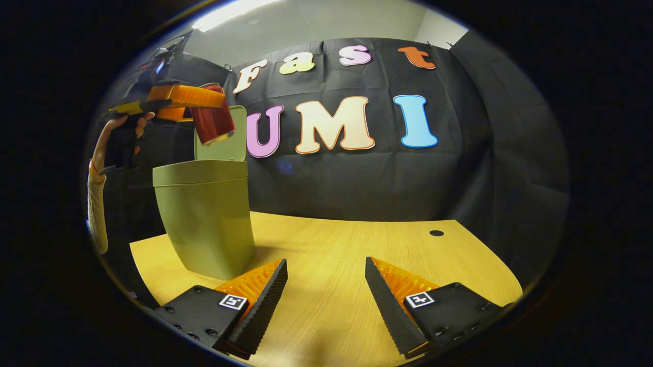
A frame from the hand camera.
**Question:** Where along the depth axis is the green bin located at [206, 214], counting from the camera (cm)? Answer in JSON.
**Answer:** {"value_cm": 22.6}

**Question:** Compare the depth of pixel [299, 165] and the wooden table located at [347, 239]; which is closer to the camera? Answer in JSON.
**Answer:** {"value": "wooden table located at [347, 239]"}

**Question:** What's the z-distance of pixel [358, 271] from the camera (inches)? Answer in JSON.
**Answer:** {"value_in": 12.5}

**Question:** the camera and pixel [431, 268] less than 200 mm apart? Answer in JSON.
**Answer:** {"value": false}

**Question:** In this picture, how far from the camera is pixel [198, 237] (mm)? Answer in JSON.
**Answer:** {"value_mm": 222}

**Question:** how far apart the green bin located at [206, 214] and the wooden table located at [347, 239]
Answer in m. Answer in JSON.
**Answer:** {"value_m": 0.417}

